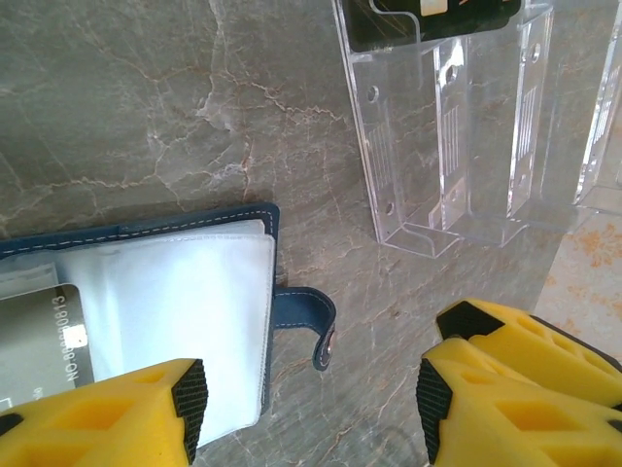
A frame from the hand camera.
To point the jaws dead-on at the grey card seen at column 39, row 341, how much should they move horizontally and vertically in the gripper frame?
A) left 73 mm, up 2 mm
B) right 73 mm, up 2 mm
A) left 73 mm, up 2 mm

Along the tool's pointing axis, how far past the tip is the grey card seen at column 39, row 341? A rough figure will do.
8 mm

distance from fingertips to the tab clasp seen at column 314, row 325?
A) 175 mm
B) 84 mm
B) 84 mm

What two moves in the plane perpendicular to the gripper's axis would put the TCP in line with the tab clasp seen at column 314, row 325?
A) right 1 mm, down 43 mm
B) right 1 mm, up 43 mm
A) right 1 mm, down 43 mm

